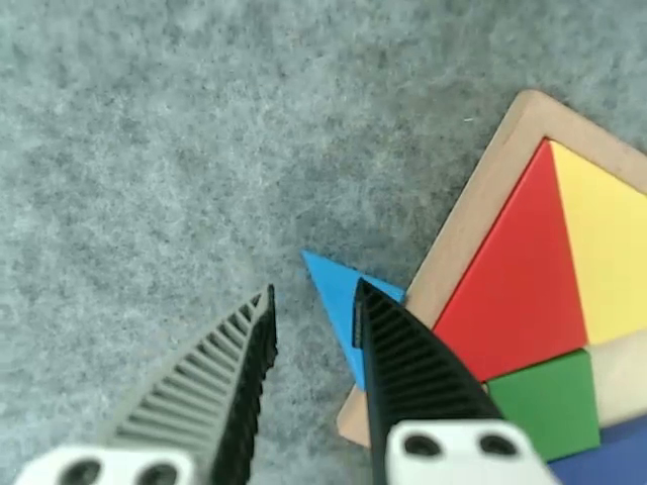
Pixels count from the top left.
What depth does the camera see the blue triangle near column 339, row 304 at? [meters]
0.139 m from the camera.
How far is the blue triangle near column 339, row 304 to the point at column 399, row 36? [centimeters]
Best guess: 8.1 cm.
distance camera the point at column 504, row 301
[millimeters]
Roughly 140 mm.
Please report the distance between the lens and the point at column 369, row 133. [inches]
Estimated at 5.4 in.
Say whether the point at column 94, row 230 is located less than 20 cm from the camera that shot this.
Yes
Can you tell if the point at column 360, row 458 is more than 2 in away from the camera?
Yes
